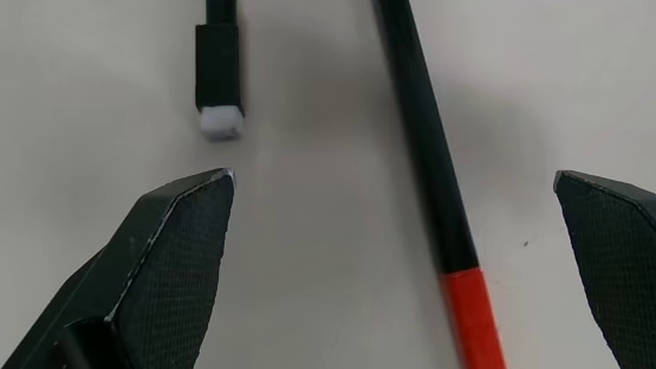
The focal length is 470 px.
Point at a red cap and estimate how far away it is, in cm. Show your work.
Location: (466, 287)
Edges: (459, 345), (497, 336)
Span in pixels = √((497 - 459)² + (345 - 336)²) = 39 px
True span ≈ 1.0 cm
Depth = focal length · true span / span in pixels = 470 · 1.0 / 39 = 12.1 cm
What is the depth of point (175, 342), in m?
0.070
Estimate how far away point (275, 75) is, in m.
0.139
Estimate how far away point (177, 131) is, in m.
0.132
